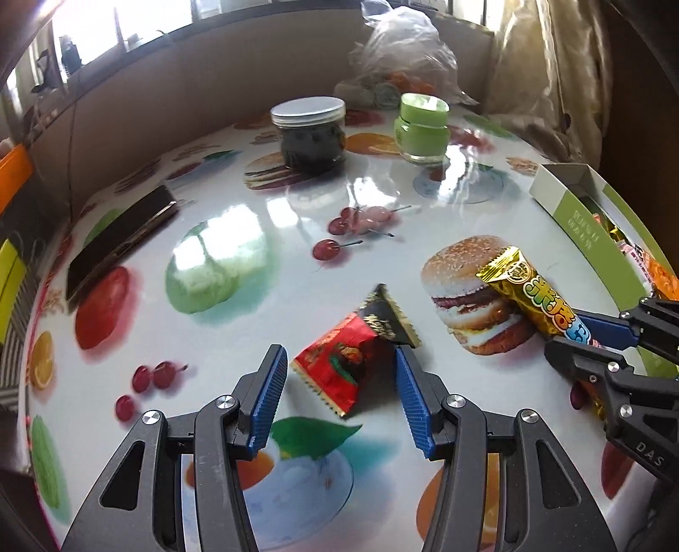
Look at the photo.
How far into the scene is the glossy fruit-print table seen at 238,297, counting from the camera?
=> The estimated depth of the glossy fruit-print table seen at 238,297 from the camera is 15.3 cm.
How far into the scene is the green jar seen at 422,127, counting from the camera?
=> The estimated depth of the green jar seen at 422,127 from the camera is 20.3 cm.
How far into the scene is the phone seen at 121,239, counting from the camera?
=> The estimated depth of the phone seen at 121,239 from the camera is 18.7 cm.
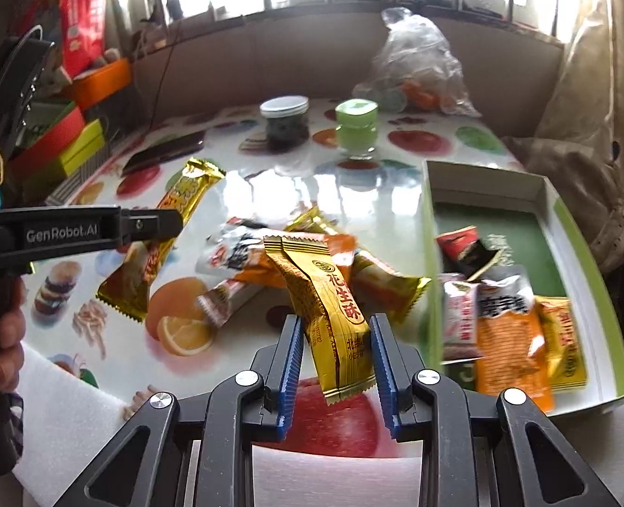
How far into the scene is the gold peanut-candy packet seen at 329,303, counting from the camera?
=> The estimated depth of the gold peanut-candy packet seen at 329,303 from the camera is 11.3 cm.
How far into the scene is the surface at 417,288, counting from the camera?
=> The estimated depth of the surface at 417,288 from the camera is 18.5 cm.
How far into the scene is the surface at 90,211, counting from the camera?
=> The estimated depth of the surface at 90,211 from the camera is 8.7 cm.
